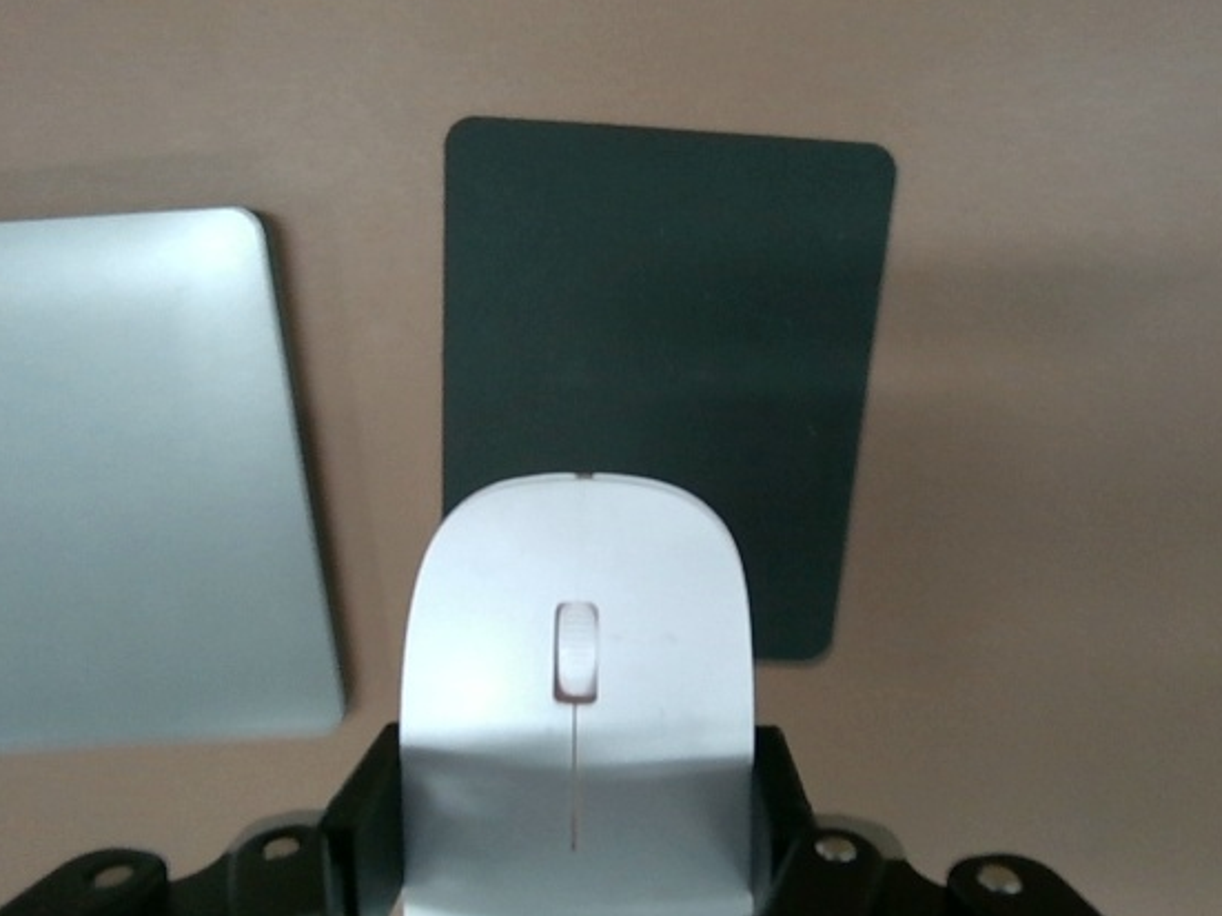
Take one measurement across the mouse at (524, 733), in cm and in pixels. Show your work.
Real size: about 5.5 cm
Endpoints: (402, 733), (752, 733)
Size in pixels = 752 - 402 = 350 px
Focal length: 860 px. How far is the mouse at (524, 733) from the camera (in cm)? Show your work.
Depth = focal length * real size / size in pixels = 860 * 5.5 / 350 = 13.5 cm
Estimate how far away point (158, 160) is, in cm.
30.6
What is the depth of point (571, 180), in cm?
31.0
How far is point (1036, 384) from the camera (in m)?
0.337
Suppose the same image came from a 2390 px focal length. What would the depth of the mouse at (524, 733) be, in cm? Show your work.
Depth = focal length * real size / size in pixels = 2390 * 5.5 / 350 = 37.6 cm
